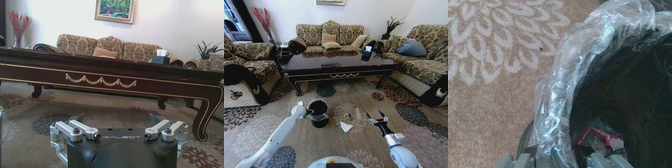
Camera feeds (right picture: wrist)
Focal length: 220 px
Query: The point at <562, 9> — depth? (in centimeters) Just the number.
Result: 57.7
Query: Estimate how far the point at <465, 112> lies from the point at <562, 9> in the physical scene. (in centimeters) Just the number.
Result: 35.0
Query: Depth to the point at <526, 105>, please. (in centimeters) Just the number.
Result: 44.0
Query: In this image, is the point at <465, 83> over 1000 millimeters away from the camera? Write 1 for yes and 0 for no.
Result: 0
